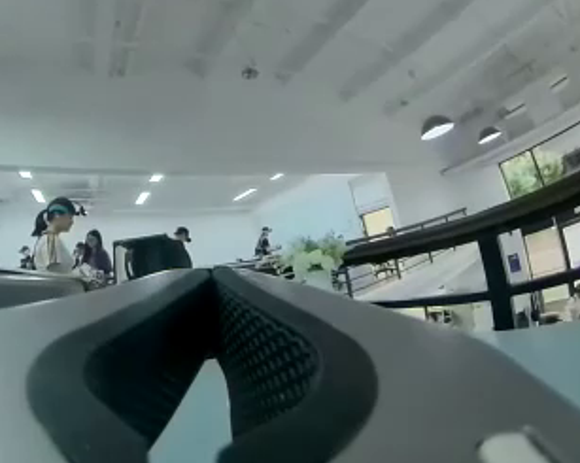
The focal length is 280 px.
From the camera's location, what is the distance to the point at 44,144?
2.323 m

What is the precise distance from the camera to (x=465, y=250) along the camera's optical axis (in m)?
6.163

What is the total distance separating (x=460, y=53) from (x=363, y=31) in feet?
6.564

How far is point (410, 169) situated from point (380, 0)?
3.831 meters

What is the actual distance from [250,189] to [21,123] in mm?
3949

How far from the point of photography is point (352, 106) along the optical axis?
5196 mm

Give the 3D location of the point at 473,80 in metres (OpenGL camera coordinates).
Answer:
(3.695, 2.554, -4.802)

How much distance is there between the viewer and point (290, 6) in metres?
2.766

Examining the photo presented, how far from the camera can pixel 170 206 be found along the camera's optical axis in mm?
5190

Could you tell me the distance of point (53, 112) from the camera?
2.344 meters

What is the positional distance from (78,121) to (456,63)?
591.6 cm

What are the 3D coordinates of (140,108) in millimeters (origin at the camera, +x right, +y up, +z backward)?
(-1833, 1459, -2983)

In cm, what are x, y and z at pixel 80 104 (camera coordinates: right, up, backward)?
(-244.2, 136.3, -252.5)

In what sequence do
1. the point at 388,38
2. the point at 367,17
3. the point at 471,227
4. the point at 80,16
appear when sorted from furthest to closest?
the point at 388,38
the point at 367,17
the point at 80,16
the point at 471,227

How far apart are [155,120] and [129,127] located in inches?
14.20

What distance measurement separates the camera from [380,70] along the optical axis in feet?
14.177

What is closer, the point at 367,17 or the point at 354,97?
the point at 367,17

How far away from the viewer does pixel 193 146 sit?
3.427 m

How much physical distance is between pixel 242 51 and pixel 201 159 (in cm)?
161.6

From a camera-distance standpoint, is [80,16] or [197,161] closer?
[80,16]

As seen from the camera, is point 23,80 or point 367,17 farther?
point 367,17

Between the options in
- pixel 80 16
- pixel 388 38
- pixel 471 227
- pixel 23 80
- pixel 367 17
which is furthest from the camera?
pixel 388 38

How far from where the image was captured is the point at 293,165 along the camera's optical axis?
14.368 ft
